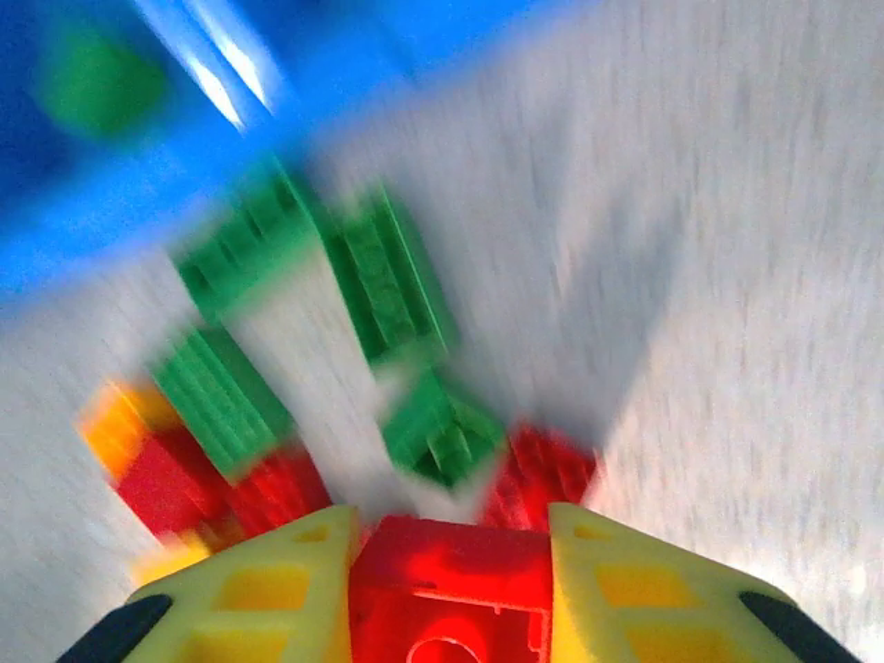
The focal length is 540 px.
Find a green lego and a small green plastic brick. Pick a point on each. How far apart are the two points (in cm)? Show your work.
Green lego: at (388, 283), depth ≈ 19.9 cm
Small green plastic brick: at (238, 420), depth ≈ 21.8 cm
Gap across the image ≈ 8.3 cm
Depth gap = 21.8 - 19.9 = 1.9 cm
Distance = √(gap across the image² + depth gap²) = √(8.3² + 1.9²) = 8.5 cm
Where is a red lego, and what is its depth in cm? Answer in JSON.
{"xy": [444, 593], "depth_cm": 6.9}
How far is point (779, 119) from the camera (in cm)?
18.0
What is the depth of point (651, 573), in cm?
7.0
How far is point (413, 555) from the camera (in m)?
0.075
